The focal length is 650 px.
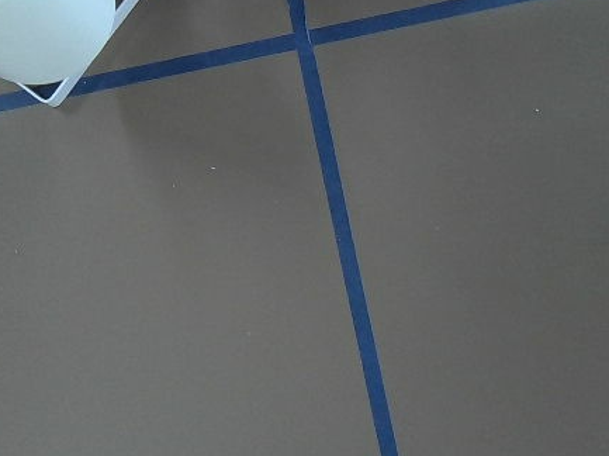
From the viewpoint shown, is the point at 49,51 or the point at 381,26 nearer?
the point at 49,51

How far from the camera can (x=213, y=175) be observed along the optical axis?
386mm

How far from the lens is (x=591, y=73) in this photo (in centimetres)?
39.1

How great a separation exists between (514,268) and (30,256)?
0.940ft

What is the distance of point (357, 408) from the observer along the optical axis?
0.389 metres

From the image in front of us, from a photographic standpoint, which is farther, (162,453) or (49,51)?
(162,453)

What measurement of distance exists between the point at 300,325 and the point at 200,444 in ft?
0.300

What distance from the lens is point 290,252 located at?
388 mm

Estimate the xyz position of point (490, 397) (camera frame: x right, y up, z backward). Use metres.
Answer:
(0.108, -0.099, -0.391)

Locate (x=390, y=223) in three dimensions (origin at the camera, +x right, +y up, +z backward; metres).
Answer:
(0.050, 0.003, -0.389)

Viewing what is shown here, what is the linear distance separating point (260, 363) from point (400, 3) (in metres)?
0.229

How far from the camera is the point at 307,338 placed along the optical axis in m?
0.388

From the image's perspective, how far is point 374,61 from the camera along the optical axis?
38.8 cm

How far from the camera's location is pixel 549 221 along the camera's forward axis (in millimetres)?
391

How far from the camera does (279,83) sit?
1.270 ft

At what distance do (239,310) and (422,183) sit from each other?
5.17 inches

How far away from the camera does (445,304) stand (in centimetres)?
39.0

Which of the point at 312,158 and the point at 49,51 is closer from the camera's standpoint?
the point at 49,51

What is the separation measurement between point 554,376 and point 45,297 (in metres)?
0.304

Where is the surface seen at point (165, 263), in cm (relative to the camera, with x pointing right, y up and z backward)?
(-8.3, -2.1, -38.6)

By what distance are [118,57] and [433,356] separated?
258mm
